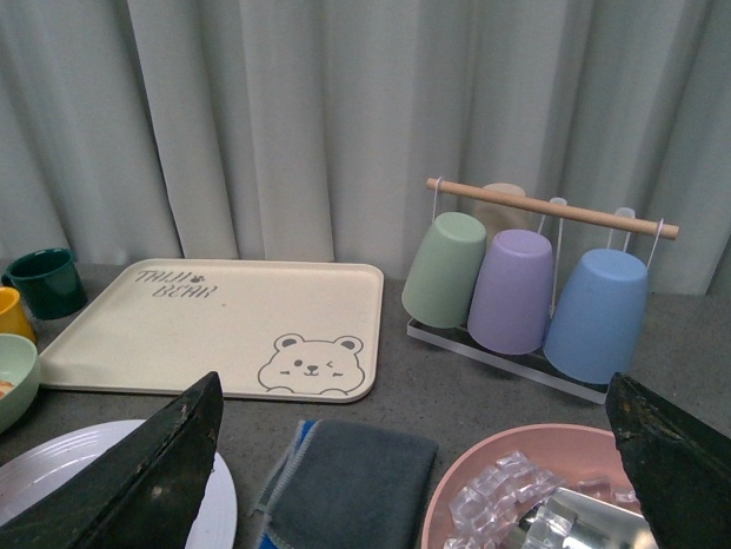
How far away from the viewer does the spot at [516, 60] sit?
1. 54.5 cm 2. 26.5 cm 3. 12.9 cm 4. 6.3 cm
Answer: 1
How far away from the viewer does the spot at [304, 220] sit?
1. 66.4 cm 2. 127.7 cm 3. 34.5 cm 4. 245.5 cm
Answer: 1
How far away from the viewer does the spot at [68, 17] sit?
1. 36.7 cm 2. 53.8 cm
Answer: 2
How far away from the viewer does the spot at [436, 370] sit?
1. 51.5 cm 2. 108.7 cm
Answer: 1
How far away from the viewer does the spot at [405, 344] sit?
1. 98.7 cm 2. 55.5 cm
Answer: 2
How far away from the viewer does the spot at [532, 289] sit?
1. 42.6 cm 2. 66.4 cm
Answer: 1
From this vantage point, how far off is the spot at [308, 437]?
1. 18.8 cm 2. 41.0 cm
Answer: 2
